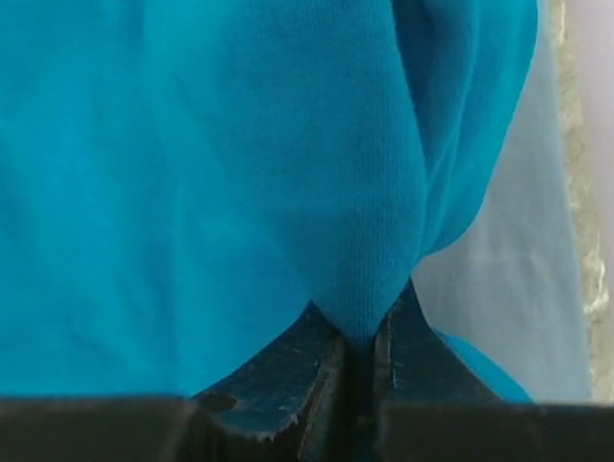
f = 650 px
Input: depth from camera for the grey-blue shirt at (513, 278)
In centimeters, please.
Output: approximately 28.5 cm
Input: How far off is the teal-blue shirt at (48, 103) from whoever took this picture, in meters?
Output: approximately 0.237 m
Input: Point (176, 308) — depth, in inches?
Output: approximately 9.1 in
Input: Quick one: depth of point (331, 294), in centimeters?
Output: approximately 11.0 cm
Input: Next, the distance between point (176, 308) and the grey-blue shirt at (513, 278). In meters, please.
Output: approximately 0.146 m
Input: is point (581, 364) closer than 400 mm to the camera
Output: yes
